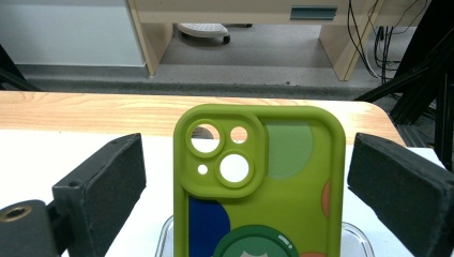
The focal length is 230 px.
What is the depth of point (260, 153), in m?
0.10
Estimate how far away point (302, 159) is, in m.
0.10
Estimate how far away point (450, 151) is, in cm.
94.3
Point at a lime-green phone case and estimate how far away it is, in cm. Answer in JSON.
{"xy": [259, 187], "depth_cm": 9.8}
